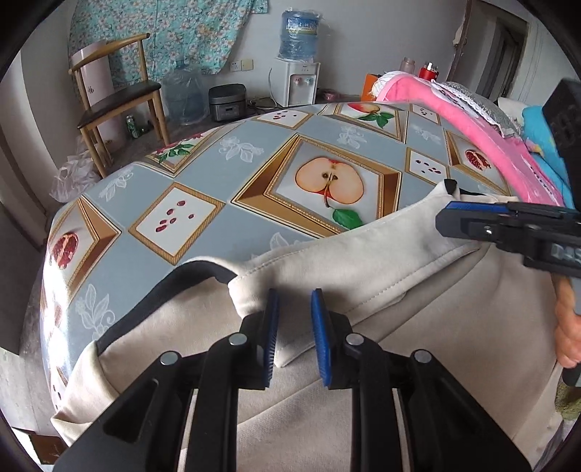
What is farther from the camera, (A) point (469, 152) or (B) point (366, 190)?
(A) point (469, 152)

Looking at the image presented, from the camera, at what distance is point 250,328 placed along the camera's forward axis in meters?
0.084

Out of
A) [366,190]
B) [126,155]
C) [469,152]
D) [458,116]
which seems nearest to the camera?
[366,190]

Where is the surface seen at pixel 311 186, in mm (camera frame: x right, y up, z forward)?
(19, 52, 196)

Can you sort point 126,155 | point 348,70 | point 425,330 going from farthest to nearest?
point 348,70, point 126,155, point 425,330

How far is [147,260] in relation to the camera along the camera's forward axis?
0.143 m

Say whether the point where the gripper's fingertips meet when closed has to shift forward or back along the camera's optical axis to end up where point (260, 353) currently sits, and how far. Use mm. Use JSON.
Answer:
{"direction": "back", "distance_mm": 59}

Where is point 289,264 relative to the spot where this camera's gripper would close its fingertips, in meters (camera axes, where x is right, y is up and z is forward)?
(-0.001, 0.024, -0.008)

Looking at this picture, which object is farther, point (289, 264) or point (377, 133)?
point (377, 133)

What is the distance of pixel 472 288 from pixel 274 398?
0.153 m

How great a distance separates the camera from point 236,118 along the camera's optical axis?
1.156m

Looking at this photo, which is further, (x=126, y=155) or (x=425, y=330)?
(x=126, y=155)

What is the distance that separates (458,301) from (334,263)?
9.6 centimetres

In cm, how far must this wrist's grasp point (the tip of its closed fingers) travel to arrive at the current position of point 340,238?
5.0

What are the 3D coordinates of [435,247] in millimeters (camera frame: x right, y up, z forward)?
(106, -2, 138)

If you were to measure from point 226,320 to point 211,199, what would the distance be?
4.29 inches

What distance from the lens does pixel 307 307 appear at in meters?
0.117

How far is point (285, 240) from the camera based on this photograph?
0.161 metres

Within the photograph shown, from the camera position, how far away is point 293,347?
106 millimetres

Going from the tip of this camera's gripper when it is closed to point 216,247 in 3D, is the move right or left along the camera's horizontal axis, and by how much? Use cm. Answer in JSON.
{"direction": "left", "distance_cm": 5.3}

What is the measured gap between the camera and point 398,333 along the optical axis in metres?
0.111

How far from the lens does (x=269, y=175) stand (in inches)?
7.84

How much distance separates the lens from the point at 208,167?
7.97 inches

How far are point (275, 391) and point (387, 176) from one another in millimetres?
219

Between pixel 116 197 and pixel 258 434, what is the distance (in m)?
0.239

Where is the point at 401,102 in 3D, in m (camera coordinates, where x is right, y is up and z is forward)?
(0.227, 0.291, 0.347)

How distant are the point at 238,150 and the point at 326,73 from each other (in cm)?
176.5
